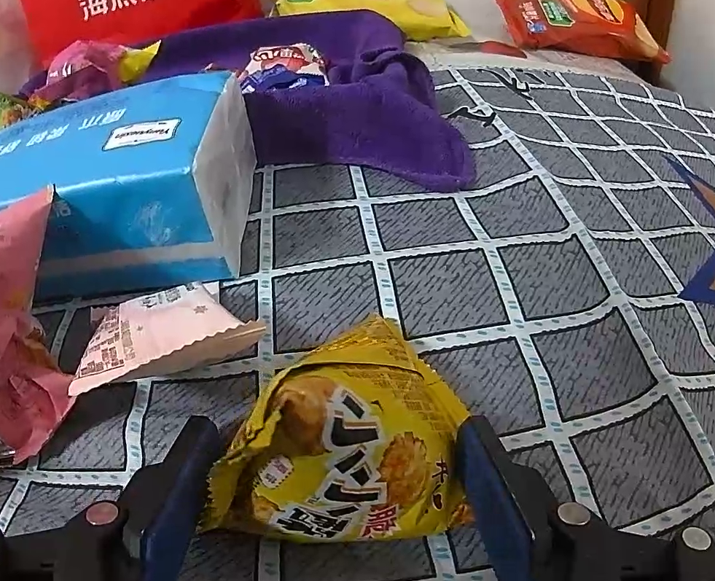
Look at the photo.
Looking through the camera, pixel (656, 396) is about 119 millimetres away.
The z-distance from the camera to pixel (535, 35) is 373 millimetres.
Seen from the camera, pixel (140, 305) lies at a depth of 128 millimetres.
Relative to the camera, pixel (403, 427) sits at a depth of 94 millimetres.
